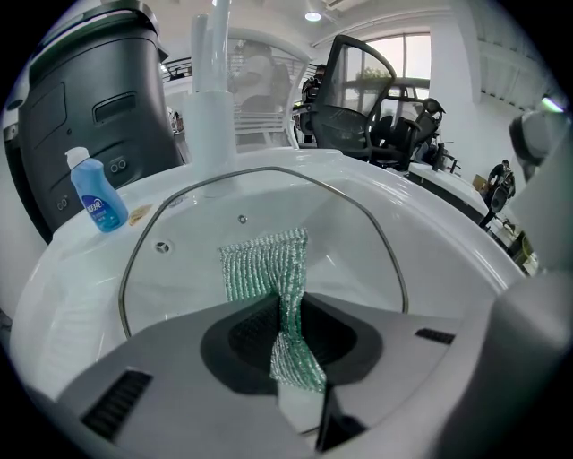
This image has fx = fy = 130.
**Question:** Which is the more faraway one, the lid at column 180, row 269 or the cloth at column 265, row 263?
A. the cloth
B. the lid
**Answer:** B

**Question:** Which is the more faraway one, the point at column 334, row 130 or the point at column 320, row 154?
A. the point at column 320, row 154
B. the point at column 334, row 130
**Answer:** B

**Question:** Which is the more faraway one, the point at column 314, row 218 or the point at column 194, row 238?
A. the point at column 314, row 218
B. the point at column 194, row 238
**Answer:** A

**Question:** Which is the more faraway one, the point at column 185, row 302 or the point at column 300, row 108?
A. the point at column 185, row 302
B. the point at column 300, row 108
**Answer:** B

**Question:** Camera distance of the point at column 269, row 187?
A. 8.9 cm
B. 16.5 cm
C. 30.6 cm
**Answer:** B

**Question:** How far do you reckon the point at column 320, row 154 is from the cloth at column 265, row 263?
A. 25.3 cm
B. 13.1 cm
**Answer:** A

